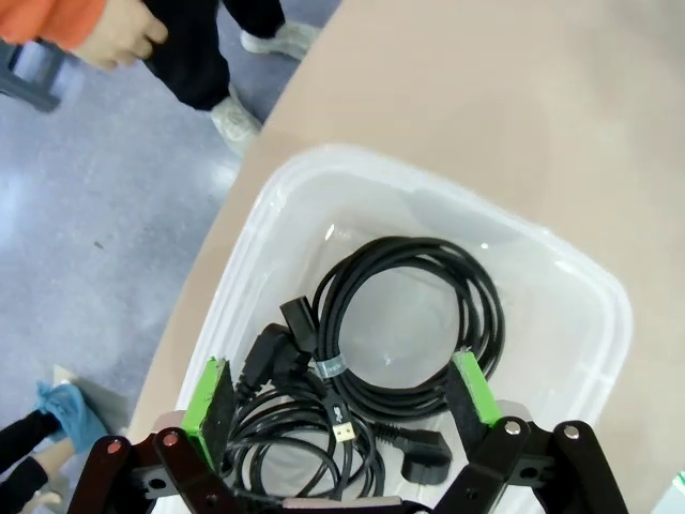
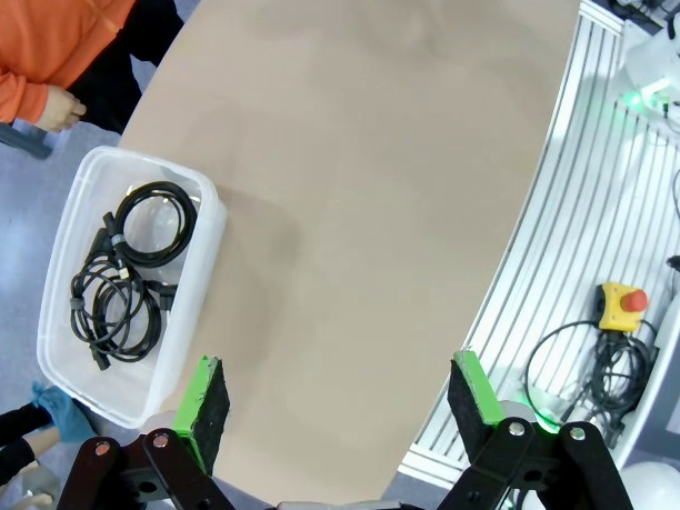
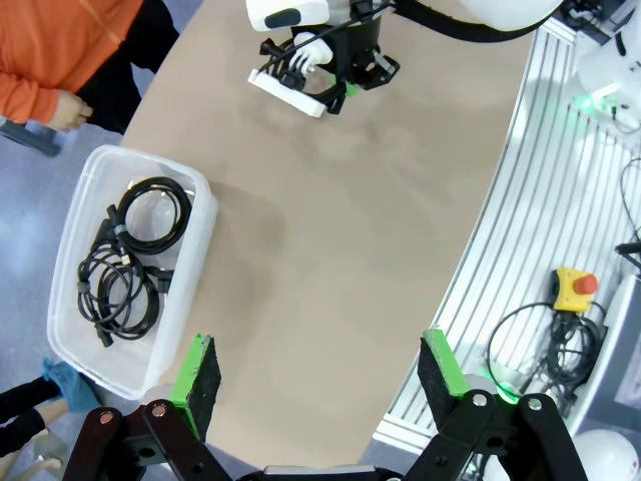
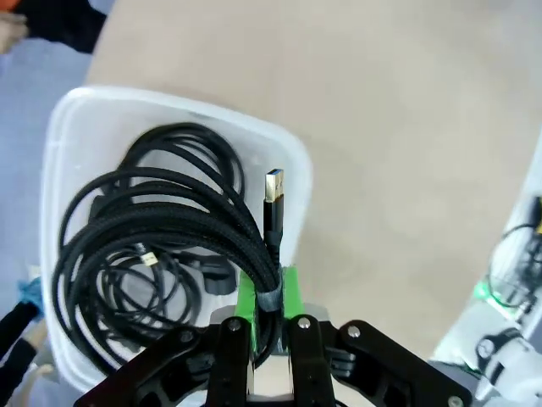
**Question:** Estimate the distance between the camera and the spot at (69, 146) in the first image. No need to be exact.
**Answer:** 1.16m

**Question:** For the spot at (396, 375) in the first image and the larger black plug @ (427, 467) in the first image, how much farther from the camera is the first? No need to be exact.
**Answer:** 0.04m

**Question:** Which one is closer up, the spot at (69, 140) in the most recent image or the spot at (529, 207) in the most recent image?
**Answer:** The spot at (69, 140) in the most recent image

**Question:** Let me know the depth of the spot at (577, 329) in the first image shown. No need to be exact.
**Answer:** 0.20m

